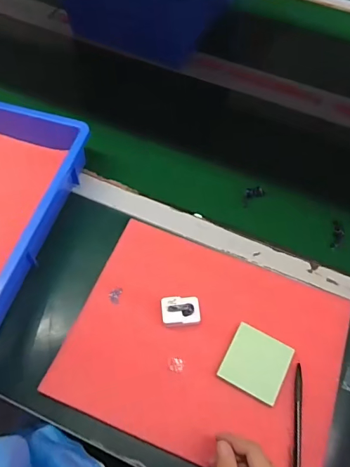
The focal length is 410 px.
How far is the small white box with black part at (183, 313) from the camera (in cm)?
54.7
